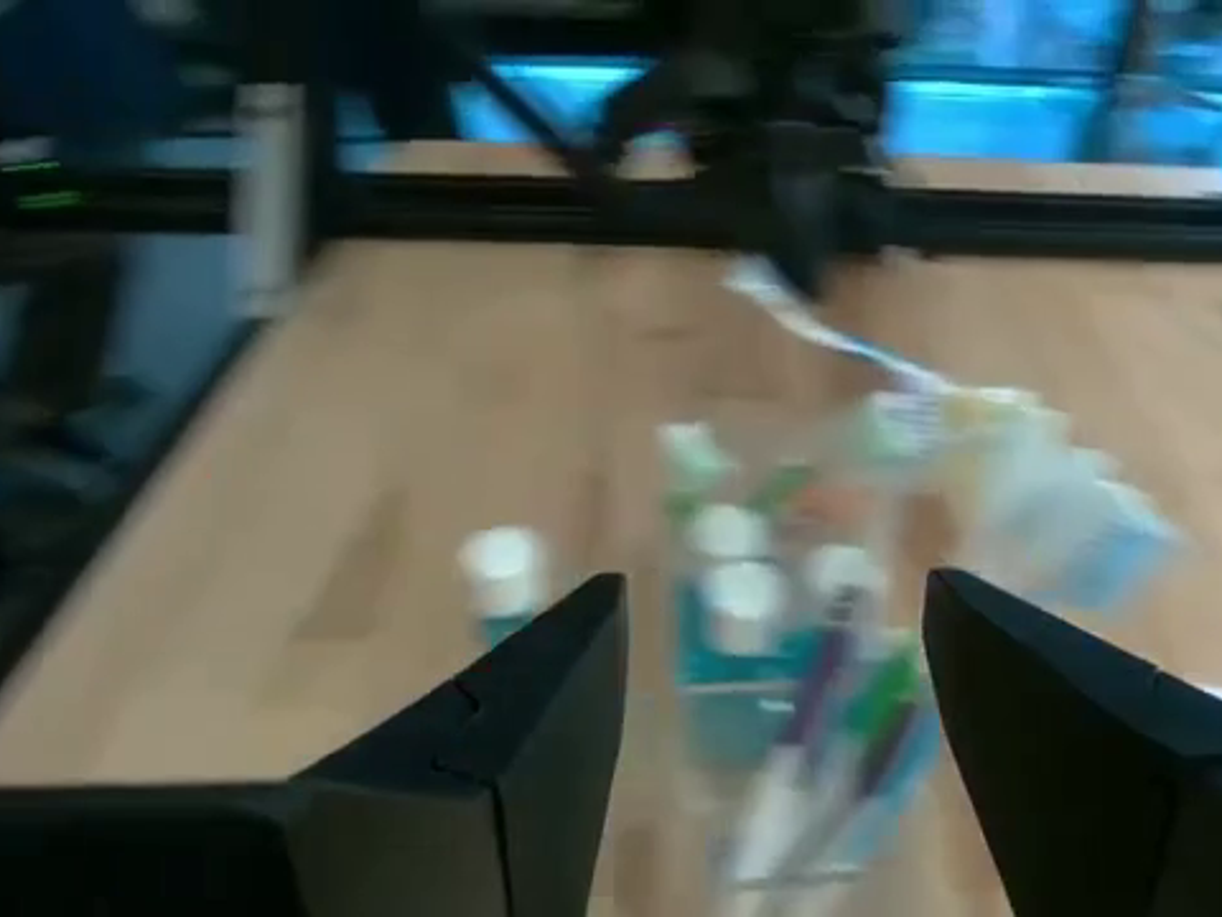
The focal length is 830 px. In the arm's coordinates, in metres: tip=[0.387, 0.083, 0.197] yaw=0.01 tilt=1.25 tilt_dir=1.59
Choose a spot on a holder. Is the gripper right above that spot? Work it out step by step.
Holder: at (798, 625)
Spot straight below the gripper: below the image
Gap right in the image ≈ 0.013 m
Gap up in the image ≈ 0.086 m
Image right, in the arm's axes = (cos(yaw), sin(yaw)) = (cos(0.01), sin(0.01)) = (1.000, 0.010)
Image up, in the arm's axes = (-sin(yaw), cos(yaw)) = (-0.010, 1.000)
Move = gap right × image right + gap up × image up = 0.013 × (1.000, 0.010) + 0.086 × (-0.010, 1.000) = (0.012, 0.086) m
Goal = tip + move = (0.387, 0.083) + (0.012, 0.086) = (0.399, 0.169) m
Length of the move = √(0.012² + 0.086²) = 0.087 m
Lined up (within 0.02 m)? 0.087 ≥ 0.02, so no
